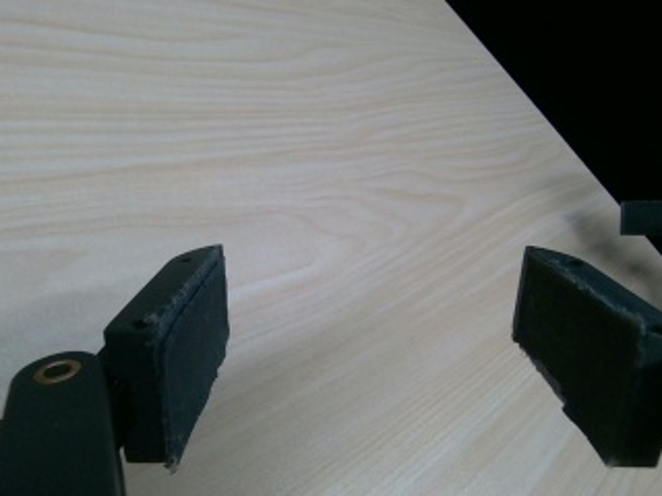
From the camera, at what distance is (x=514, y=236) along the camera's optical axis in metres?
0.28

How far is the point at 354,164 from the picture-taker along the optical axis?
0.24 m

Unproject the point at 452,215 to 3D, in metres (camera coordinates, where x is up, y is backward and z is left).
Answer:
(0.019, -0.262, -0.071)

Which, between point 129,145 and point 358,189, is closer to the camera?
point 129,145

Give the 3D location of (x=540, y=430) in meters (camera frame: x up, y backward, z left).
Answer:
(-0.084, -0.204, -0.096)

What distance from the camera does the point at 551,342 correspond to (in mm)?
87

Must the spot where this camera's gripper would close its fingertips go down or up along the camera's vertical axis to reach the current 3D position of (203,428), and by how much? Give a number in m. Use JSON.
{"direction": "down", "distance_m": 0.047}

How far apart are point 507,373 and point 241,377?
5.21 inches

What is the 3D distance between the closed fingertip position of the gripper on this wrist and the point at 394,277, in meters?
0.10

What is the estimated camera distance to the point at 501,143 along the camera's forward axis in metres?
0.35

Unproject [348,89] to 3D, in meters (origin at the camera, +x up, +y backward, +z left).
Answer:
(0.099, -0.281, -0.011)

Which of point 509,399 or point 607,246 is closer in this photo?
point 509,399

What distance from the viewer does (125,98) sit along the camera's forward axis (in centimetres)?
19.0

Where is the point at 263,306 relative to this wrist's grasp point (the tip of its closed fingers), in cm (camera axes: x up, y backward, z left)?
(-1.5, -5.5, 3.5)

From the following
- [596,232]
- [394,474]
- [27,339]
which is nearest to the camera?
[27,339]

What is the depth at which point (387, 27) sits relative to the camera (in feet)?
1.19

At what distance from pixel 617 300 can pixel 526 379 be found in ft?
0.53

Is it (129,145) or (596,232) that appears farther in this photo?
(596,232)

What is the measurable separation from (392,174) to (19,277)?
18.3 centimetres

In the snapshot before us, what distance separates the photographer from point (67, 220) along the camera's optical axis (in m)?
0.15

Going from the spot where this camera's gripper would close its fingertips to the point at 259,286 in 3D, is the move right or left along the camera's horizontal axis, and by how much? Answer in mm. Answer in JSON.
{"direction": "left", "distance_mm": 38}

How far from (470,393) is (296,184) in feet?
0.40

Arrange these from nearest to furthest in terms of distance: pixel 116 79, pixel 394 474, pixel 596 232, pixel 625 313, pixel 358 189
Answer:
pixel 625 313, pixel 394 474, pixel 116 79, pixel 358 189, pixel 596 232

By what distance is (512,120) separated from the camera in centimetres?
38.4

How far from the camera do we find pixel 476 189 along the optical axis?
0.29 m

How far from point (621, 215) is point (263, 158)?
252 mm

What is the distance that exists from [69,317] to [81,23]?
0.14m
